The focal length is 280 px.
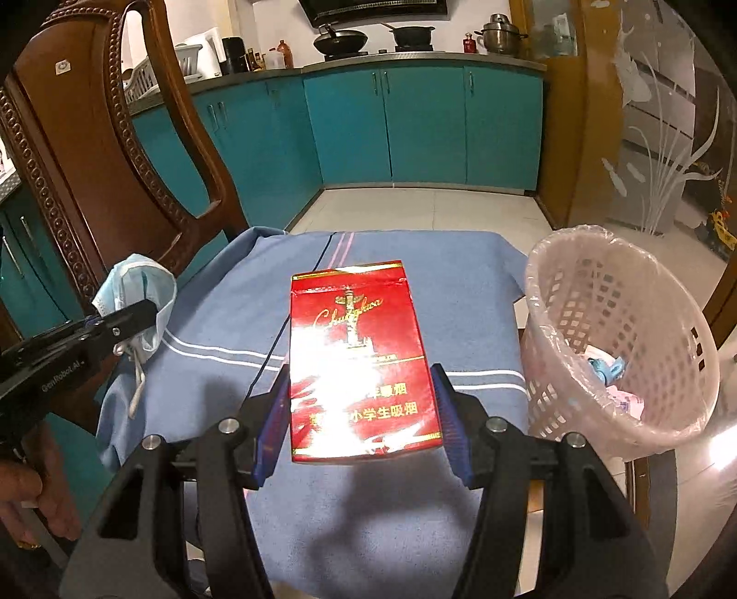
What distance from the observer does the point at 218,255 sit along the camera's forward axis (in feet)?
1.24

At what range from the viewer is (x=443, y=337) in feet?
0.84

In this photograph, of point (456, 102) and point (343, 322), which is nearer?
point (343, 322)

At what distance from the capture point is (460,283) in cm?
30.4

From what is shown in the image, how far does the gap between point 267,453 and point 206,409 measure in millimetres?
212

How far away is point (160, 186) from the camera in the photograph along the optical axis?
270 mm

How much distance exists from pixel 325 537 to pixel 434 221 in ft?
4.16

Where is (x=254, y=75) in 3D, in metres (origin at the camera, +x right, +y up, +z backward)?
(-0.437, 0.890, -0.787)

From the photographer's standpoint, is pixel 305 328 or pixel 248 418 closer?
pixel 248 418

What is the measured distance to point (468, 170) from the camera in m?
1.36

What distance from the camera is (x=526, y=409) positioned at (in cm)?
19.2

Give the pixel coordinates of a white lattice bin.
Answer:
(617, 340)

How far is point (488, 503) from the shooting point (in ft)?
0.15

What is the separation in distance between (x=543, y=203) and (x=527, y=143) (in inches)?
13.34

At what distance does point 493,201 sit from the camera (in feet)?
4.42

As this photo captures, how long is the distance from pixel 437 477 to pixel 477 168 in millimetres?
1553

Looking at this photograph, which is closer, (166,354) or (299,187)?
(166,354)

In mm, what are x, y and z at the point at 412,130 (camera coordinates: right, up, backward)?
(248, 899, -1283)

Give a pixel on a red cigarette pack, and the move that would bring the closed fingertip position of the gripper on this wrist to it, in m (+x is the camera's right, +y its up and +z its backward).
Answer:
(359,360), offset (-0.003, 0.015, 0.023)
